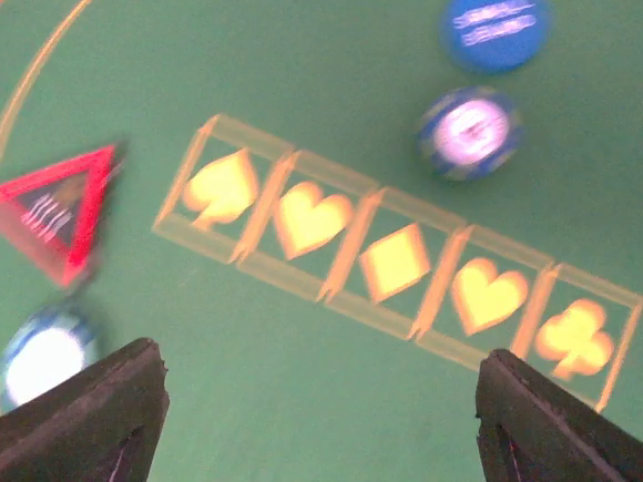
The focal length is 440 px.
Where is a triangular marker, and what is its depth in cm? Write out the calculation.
Location: (44, 211)
Edge pixels: (19, 250), (112, 145)
Span in pixels = sqrt((112 - 19)^2 + (250 - 145)^2) = 140 px
Actual span ≈ 7.0 cm
Depth = focal length * actual span / span in pixels = 440 * 7.0 / 140 = 22.0 cm
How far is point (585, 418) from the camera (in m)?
0.062
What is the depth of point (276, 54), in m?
0.218
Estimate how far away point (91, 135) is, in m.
0.216
